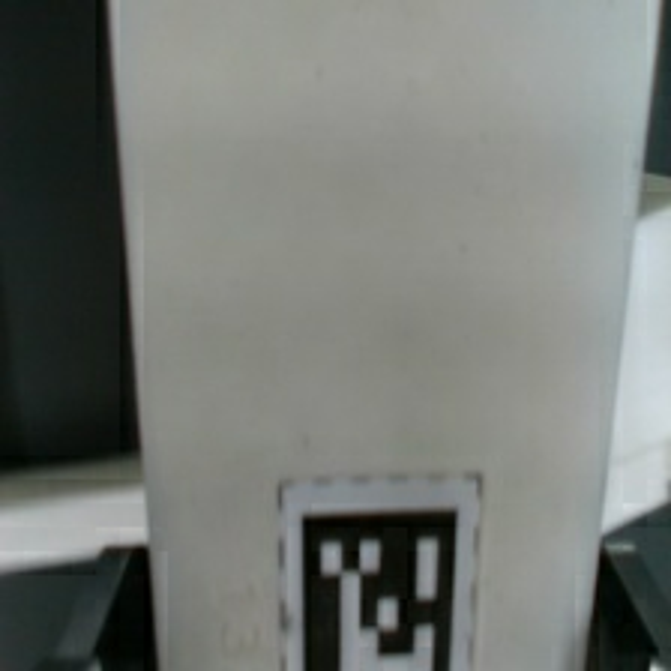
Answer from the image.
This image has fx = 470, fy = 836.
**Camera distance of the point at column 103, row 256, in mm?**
270 mm

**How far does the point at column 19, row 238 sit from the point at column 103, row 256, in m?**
0.045 m

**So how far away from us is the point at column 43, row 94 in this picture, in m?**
0.255 m

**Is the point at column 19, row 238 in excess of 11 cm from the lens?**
Yep

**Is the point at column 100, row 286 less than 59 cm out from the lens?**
Yep

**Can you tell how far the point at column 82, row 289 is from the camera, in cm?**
27.1 cm

